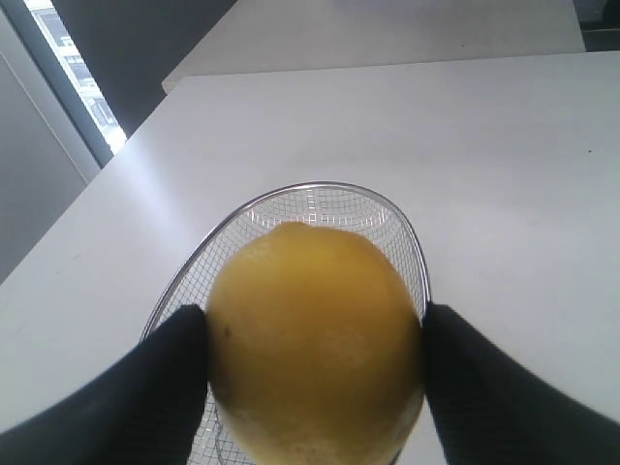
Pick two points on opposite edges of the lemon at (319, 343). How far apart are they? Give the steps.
Physical size ≈ 4.8 cm
Opposite edges: (210, 343), (419, 343)
Size in the image = 419 - 210 = 209 px
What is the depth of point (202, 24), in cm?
102.5
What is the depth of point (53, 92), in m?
1.020
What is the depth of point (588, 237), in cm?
41.8
